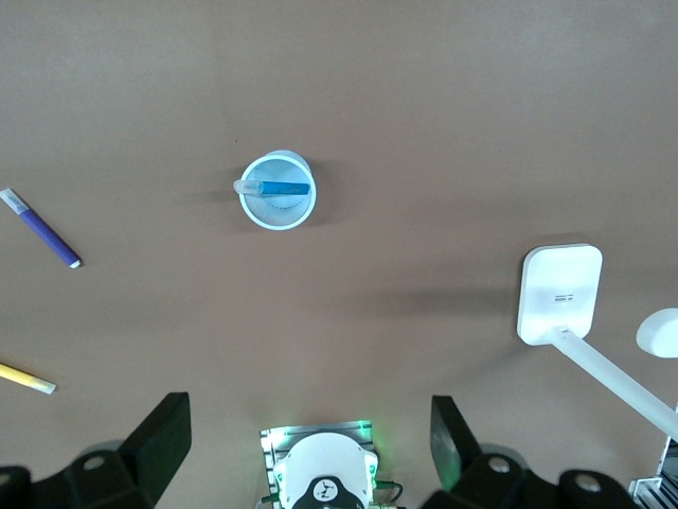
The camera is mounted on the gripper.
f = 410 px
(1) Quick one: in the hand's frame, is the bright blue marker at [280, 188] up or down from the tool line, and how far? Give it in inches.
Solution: up 4.1 inches
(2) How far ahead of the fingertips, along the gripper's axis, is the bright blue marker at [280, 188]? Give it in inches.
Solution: 14.8 inches
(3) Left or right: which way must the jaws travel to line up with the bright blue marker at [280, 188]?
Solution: left
